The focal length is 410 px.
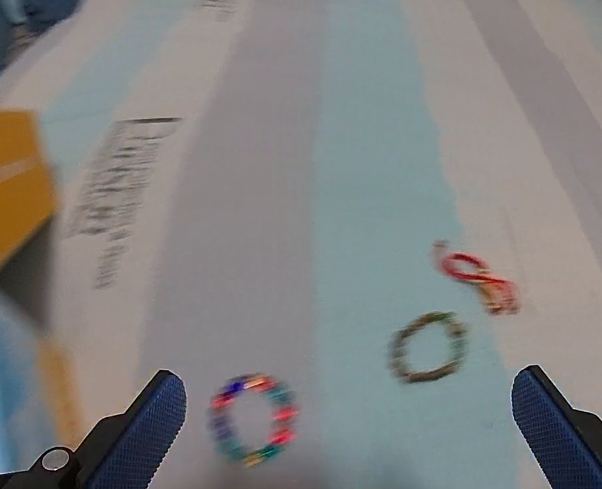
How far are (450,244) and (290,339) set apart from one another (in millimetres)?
174

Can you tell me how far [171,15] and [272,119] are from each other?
0.449 m

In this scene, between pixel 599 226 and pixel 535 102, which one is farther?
pixel 535 102

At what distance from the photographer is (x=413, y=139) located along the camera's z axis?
0.458 m

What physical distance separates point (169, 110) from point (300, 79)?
0.607ft

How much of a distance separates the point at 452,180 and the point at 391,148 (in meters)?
0.080

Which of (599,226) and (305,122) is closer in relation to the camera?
(599,226)

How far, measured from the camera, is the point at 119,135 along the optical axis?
1.610 ft

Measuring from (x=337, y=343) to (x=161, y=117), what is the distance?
0.382 m

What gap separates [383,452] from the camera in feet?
0.849

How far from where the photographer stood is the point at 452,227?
0.375 meters

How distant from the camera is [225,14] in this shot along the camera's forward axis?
0.693 m

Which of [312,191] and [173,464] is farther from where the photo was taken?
[312,191]

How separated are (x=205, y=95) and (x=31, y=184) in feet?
0.896

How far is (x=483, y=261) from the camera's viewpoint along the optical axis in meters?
0.351

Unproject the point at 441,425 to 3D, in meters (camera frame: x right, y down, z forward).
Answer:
(0.101, 0.134, 0.266)

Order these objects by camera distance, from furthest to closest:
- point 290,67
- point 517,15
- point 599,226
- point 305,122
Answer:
point 517,15 > point 290,67 > point 305,122 > point 599,226

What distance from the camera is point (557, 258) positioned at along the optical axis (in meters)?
0.348

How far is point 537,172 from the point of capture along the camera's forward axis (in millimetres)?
423

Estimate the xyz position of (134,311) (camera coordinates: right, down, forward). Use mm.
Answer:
(-147, 57, 334)

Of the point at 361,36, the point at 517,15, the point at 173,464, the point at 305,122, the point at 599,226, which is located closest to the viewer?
the point at 173,464

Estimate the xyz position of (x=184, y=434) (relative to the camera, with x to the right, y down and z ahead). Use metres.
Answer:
(-0.089, 0.139, 0.271)

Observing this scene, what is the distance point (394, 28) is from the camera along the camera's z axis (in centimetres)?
63.1
